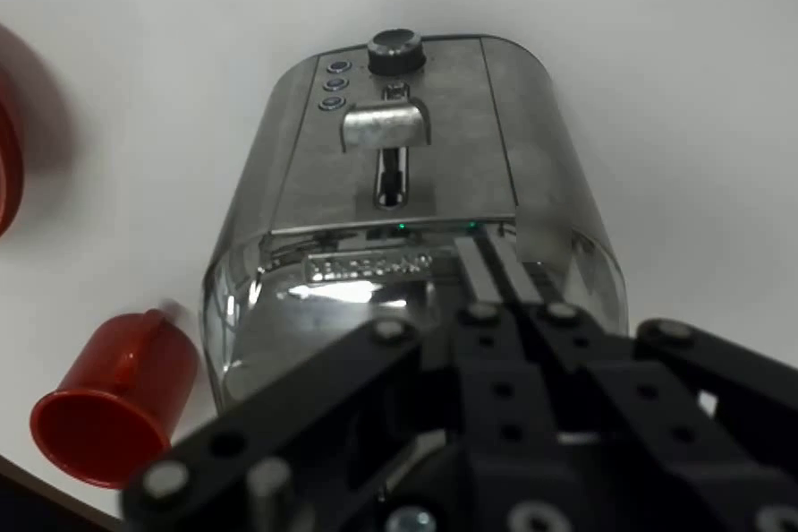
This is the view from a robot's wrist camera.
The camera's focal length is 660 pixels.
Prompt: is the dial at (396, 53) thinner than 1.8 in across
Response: Yes

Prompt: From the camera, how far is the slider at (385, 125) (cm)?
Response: Depth: 22 cm.

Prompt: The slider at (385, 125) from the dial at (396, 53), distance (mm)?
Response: ~70 mm

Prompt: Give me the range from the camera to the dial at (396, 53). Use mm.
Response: Estimated at 280 mm.

